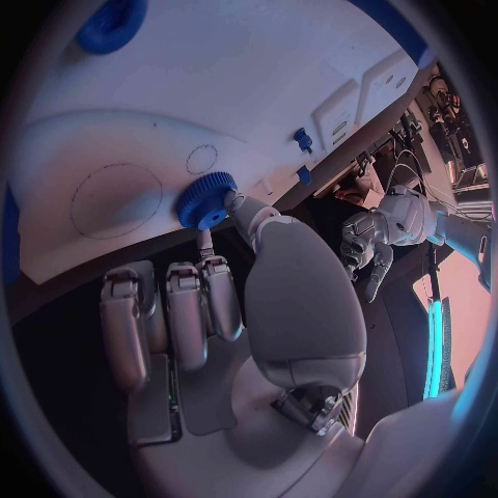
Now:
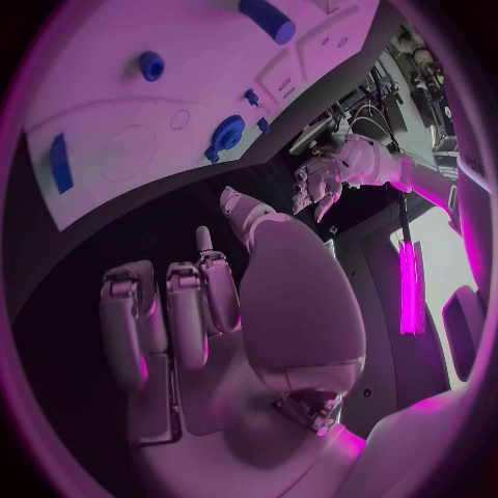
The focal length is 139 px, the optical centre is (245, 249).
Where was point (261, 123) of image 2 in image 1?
[303, 173]
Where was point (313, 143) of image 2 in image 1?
[337, 187]
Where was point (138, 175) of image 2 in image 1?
[139, 231]
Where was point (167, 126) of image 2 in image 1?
[180, 167]
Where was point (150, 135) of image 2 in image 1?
[152, 180]
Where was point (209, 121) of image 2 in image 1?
[243, 166]
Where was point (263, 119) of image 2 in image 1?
[304, 167]
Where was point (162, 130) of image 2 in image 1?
[171, 173]
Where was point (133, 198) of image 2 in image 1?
[137, 250]
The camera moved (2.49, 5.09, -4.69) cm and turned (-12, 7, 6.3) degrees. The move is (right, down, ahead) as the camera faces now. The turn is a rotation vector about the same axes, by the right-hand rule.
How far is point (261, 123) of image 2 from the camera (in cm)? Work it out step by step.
In image 1: (303, 173)
Lens distortion: too large to triangulate
Depth ≈ 23.9 cm
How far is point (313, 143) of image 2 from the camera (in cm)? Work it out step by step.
In image 1: (337, 187)
Lens distortion: too large to triangulate
Depth ≈ 172.1 cm
